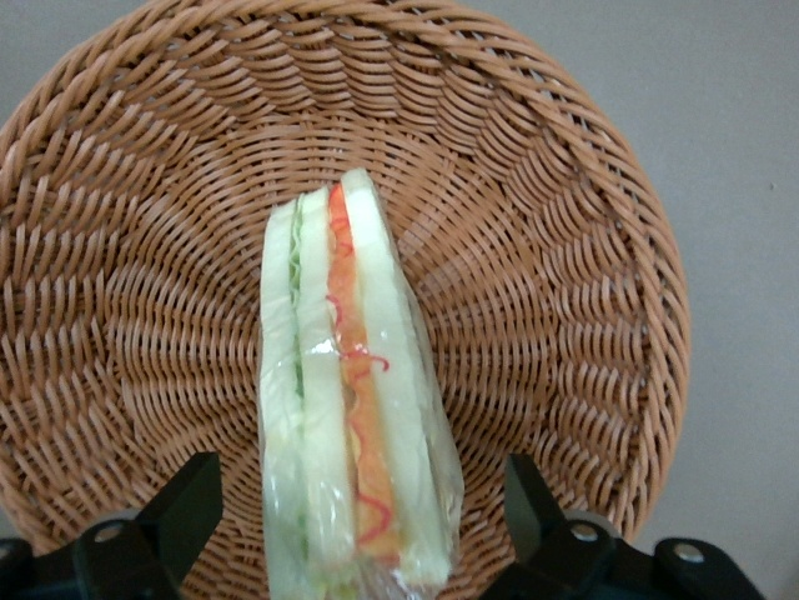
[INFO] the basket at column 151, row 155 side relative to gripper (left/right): left
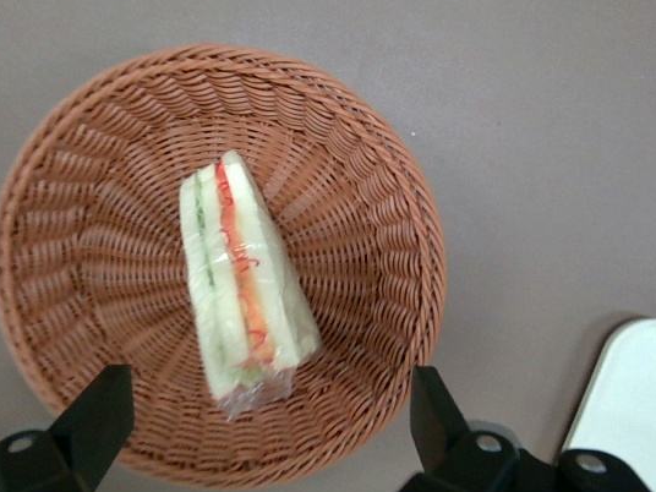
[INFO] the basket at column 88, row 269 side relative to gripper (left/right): left
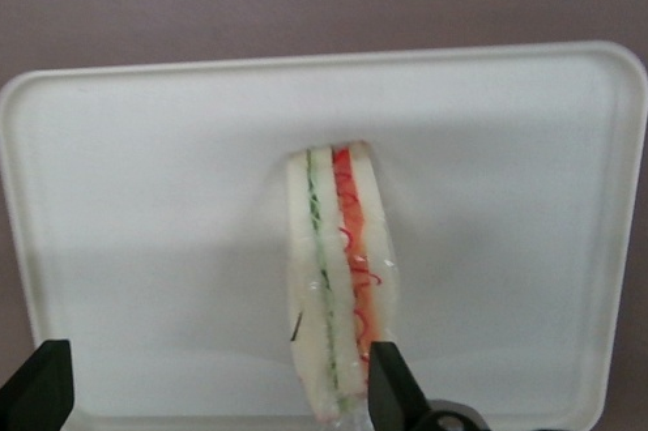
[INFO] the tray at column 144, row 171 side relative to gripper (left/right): left
